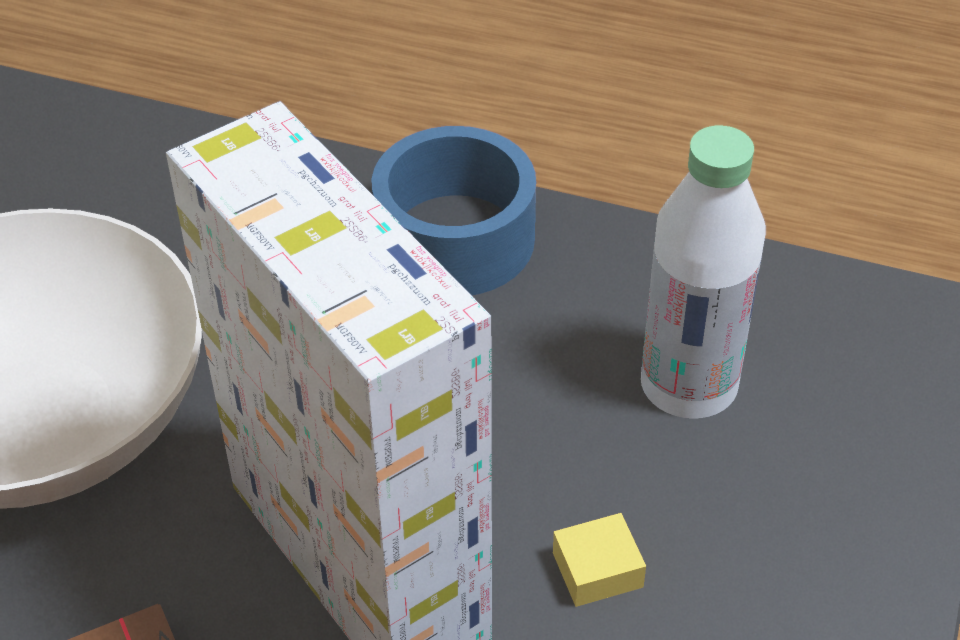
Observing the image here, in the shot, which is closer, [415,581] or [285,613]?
[415,581]

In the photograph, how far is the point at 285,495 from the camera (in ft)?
2.48

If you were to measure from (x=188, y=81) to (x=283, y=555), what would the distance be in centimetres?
134.5

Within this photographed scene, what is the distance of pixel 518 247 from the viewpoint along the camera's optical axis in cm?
92.7

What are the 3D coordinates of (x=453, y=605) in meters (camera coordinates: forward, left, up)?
(0.730, 0.012, -0.129)

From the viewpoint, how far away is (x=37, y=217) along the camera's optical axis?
0.89 meters

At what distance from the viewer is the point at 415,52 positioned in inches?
82.52

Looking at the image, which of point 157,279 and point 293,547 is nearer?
point 293,547

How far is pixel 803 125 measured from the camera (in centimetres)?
199.4

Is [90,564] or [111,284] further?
[111,284]

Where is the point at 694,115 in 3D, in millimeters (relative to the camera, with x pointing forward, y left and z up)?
(2008, -268, 255)

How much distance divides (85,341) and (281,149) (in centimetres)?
28.5

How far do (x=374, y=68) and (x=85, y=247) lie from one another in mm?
1213

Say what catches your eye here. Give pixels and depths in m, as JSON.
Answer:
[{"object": "box", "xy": [342, 381], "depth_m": 0.607}, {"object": "bottle", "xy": [703, 279], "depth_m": 0.790}]

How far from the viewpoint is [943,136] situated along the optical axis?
6.491 feet

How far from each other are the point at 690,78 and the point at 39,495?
1.42 meters

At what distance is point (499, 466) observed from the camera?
84.9 cm

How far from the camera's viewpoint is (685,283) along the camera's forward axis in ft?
2.61
